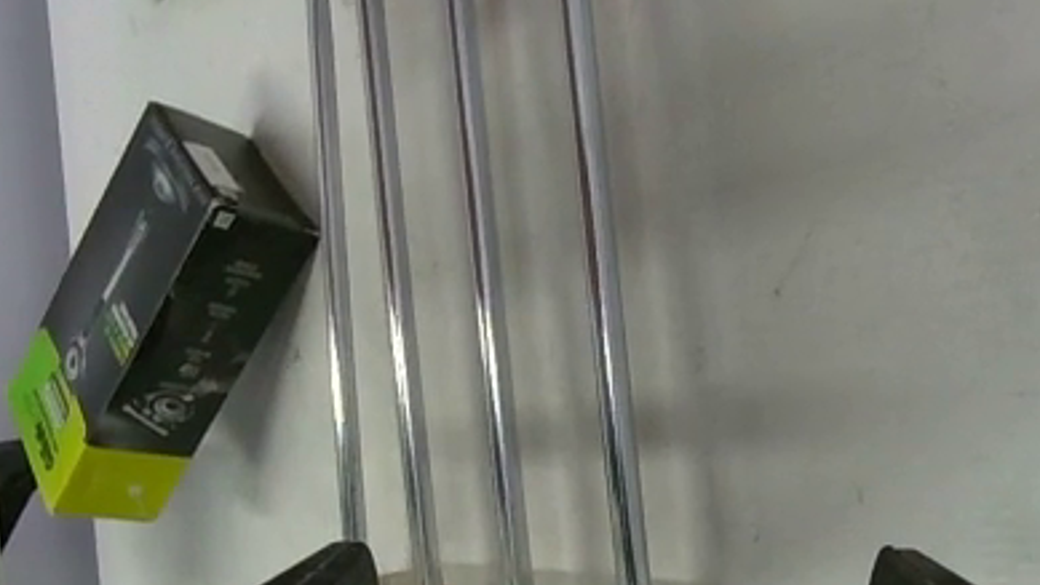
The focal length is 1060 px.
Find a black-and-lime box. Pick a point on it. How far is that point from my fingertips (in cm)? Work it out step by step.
Where the fingertips would meet: at (602, 551), depth ≈ 14.9 cm
Black-and-lime box: at (196, 247), depth ≈ 45.6 cm
Ahead = object depth - fingertip depth = 45.6 - 14.9 = 30.7 cm
Right of the fingertips ≈ -18.3 cm
Down from the fingertips ≈ -9.3 cm
Total distance = sqrt(ahead^2 + right^2 + down^2) = sqrt(30.7^2 + (-18.3)^2 + (-9.3)^2) = 36.9 cm
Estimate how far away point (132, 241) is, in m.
0.489
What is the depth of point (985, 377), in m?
0.237
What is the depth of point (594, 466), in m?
0.344
